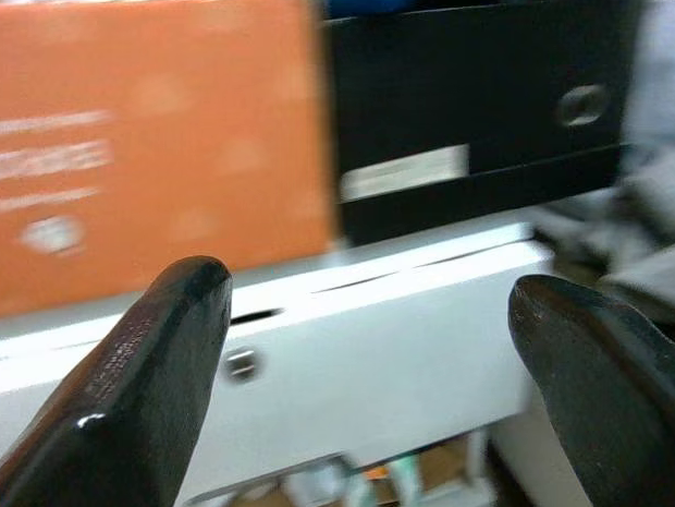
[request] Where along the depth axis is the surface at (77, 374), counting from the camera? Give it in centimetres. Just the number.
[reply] 6
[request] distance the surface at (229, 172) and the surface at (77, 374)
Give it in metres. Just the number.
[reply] 0.20
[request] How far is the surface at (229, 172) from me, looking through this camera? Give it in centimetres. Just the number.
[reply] 25
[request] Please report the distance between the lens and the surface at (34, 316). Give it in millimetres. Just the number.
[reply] 259
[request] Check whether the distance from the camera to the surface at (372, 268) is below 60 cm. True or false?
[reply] True.
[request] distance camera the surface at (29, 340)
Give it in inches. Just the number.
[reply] 10
